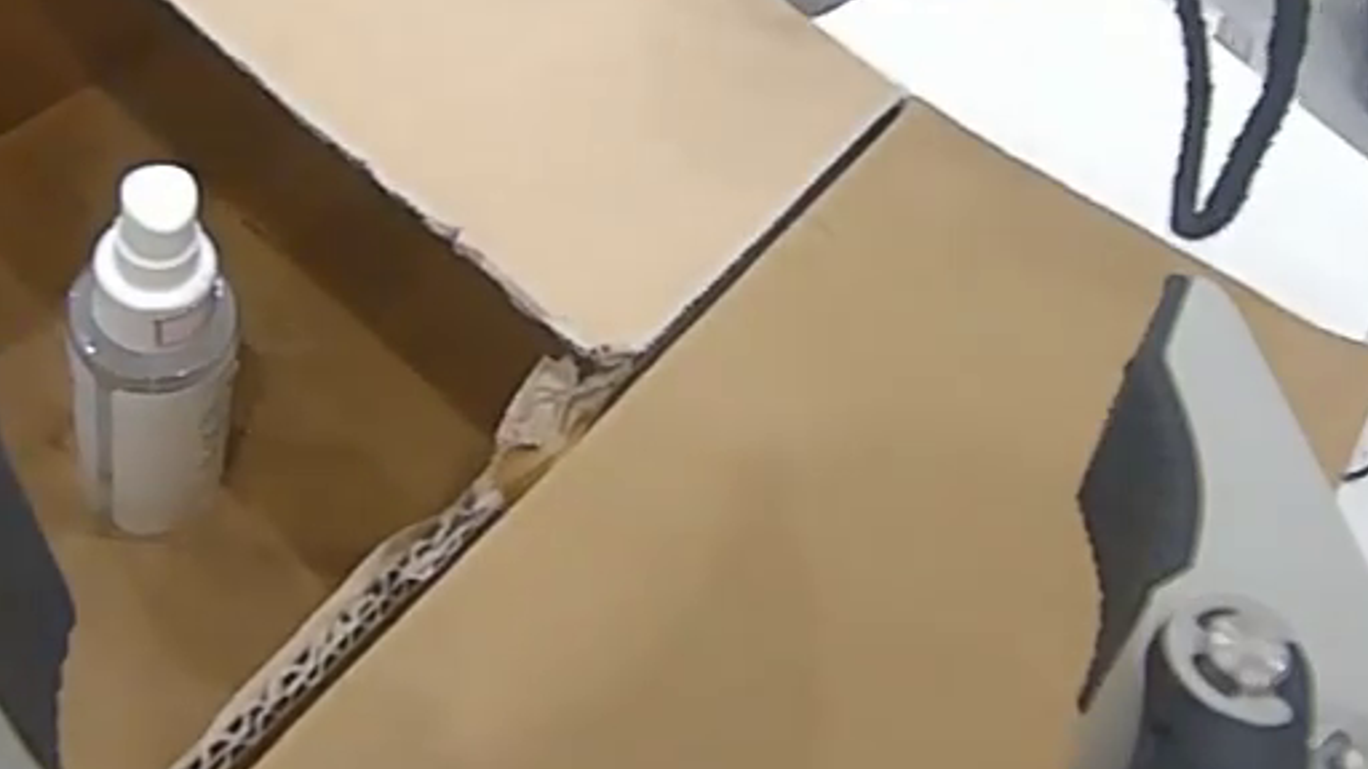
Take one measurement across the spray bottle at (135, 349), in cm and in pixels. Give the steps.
Physical size ≈ 3.8 cm
Opposite edges: (68, 349), (239, 349)
Size in the image = 239 − 68 = 171 px
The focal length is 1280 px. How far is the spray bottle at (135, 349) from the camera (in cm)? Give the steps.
Depth = focal length × physical size / size in the image = 1280 × 3.8 / 171 = 28.4 cm
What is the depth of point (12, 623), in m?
0.099
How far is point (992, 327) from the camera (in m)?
0.267
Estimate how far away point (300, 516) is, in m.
0.372
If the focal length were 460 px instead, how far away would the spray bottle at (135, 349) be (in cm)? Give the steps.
Depth = focal length × physical size / size in the image = 460 × 3.8 / 171 = 10.2 cm
